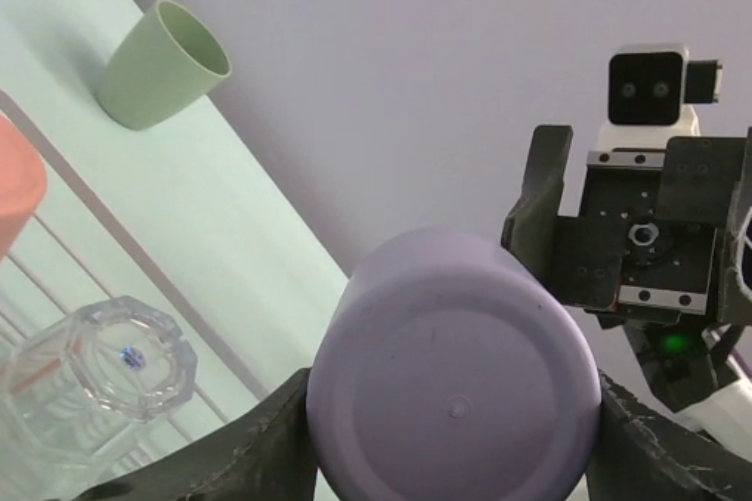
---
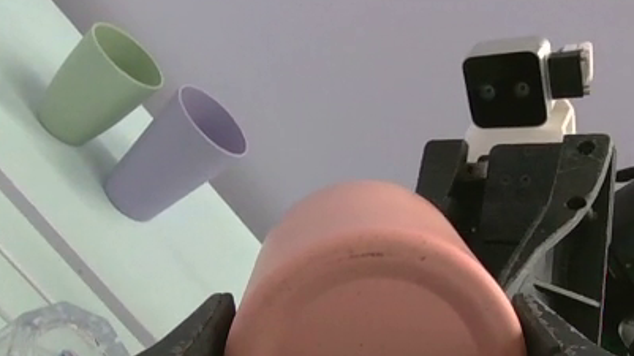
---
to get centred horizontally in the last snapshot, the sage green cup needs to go right.
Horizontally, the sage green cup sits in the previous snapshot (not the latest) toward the left.
